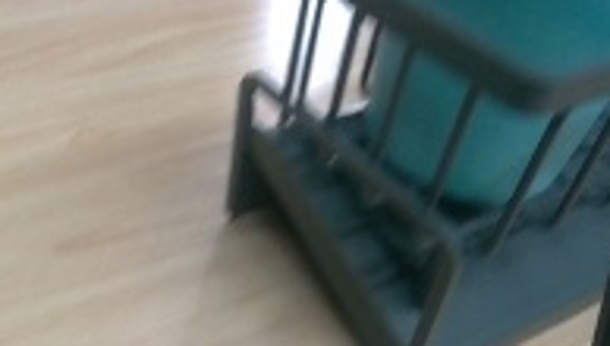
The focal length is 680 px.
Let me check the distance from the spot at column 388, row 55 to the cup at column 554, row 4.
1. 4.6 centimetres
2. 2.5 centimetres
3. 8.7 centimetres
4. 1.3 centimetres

1

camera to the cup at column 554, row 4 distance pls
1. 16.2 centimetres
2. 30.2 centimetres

1

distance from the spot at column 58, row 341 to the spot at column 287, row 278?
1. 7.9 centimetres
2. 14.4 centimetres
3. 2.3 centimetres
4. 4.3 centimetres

1

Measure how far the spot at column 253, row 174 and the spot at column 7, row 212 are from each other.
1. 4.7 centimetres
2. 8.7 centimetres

2

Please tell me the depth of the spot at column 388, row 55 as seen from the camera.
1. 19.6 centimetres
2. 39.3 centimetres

1

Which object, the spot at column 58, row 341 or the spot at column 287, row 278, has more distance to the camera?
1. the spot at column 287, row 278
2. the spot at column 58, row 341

1

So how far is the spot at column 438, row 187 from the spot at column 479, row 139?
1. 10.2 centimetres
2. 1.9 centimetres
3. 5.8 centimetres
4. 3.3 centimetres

2

